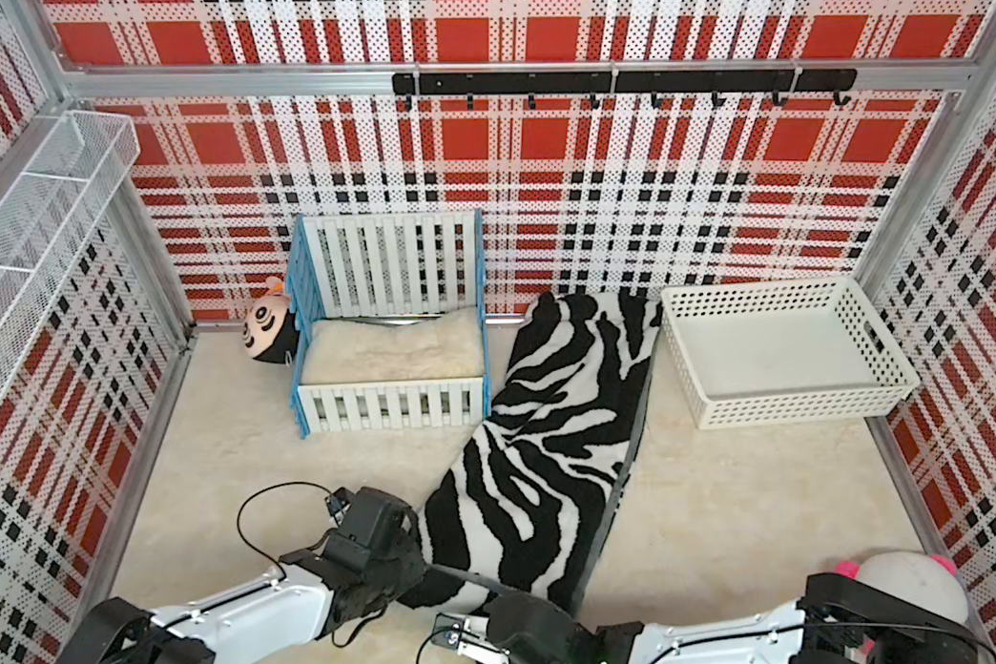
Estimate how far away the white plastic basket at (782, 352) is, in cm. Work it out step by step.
Actual span ≈ 36.5 cm
Edges: (670, 359), (895, 344)
Apparent span = √((895 − 670)² + (359 − 344)²) = 225 px
Focal length ≈ 700 px
Depth = focal length × actual span ÷ apparent span = 700 × 36.5 ÷ 225 = 113.6 cm
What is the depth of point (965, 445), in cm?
97.4
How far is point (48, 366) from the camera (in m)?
0.91
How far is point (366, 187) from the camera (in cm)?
108.8
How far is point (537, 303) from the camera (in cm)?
125.3
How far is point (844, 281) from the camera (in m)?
1.20
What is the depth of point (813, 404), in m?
1.06
